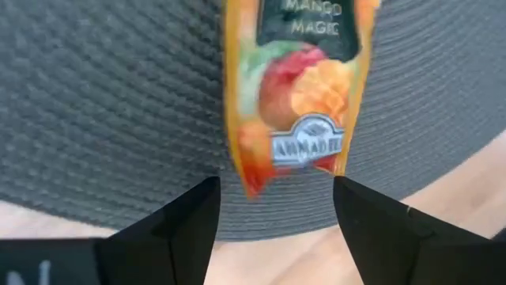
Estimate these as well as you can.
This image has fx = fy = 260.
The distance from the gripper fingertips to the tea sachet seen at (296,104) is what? 4.2 centimetres away.
